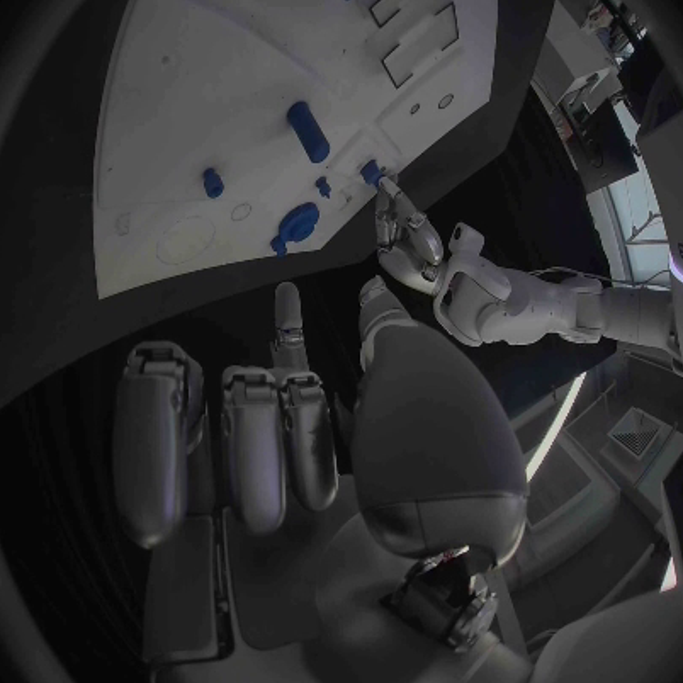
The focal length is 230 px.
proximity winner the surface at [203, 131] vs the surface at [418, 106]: surface at [203, 131]
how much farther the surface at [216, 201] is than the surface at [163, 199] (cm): 5.4
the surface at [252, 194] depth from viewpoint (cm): 18.9
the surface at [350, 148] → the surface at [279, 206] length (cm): 9.7
